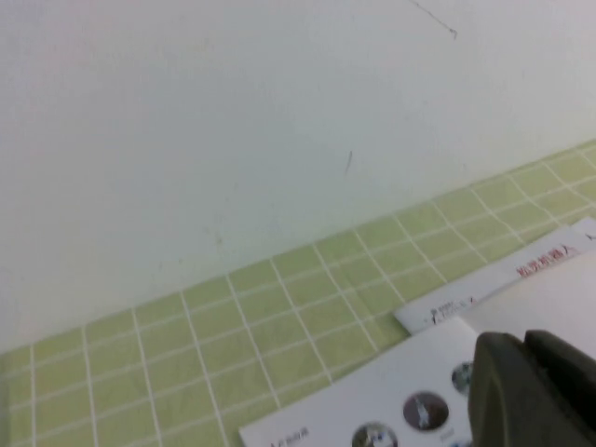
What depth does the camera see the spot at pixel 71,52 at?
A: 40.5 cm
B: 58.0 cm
A: 40.5 cm

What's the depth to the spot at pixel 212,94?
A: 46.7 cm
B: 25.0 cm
A: 46.7 cm

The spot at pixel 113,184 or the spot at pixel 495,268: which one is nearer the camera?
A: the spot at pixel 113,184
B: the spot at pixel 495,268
A: the spot at pixel 113,184

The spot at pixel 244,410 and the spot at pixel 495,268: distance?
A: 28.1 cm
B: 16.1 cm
A: 28.1 cm

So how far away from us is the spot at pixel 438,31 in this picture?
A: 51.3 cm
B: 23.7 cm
A: 51.3 cm

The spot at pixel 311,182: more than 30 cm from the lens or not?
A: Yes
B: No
A: Yes

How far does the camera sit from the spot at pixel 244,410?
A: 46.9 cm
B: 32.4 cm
A: 46.9 cm

